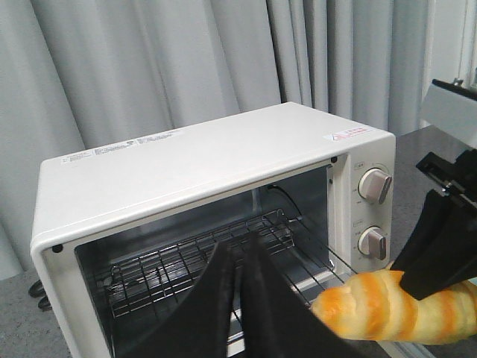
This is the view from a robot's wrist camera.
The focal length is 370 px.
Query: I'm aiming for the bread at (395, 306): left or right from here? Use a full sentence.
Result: Relative to the end effector, the bread at (395, 306) falls on the right.
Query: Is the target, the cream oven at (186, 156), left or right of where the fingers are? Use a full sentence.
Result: The cream oven at (186, 156) lies to the gripper's left.
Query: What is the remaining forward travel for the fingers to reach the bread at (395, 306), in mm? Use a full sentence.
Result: The approach depth from the fingertips to the bread at (395, 306) is about 106 millimetres.
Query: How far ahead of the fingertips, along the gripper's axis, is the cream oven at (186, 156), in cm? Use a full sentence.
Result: Along where the gripper points, the separation between its tips and the cream oven at (186, 156) is 27.4 centimetres.
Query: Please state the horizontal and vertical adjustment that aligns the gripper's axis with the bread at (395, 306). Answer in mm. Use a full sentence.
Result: In the tool frame, pointing the fingers straight at the bread at (395, 306) calls for a shift of 109 millimetres right and 109 millimetres down.
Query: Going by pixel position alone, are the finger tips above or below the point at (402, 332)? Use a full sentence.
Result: In the picture, the finger tips are above the point at (402, 332).
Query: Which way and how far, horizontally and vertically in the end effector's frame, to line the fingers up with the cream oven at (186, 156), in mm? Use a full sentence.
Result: The in-plane displacement from the gripper axis to the cream oven at (186, 156) amounts to 52 millimetres left and 59 millimetres down.
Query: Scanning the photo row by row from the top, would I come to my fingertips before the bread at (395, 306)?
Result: Yes.
